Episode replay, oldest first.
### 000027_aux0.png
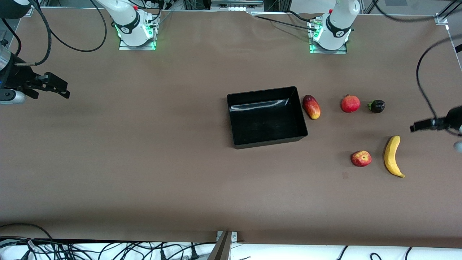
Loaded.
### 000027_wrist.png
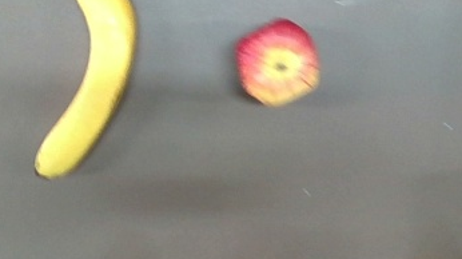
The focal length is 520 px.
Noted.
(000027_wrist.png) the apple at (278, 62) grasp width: 63 millimetres.
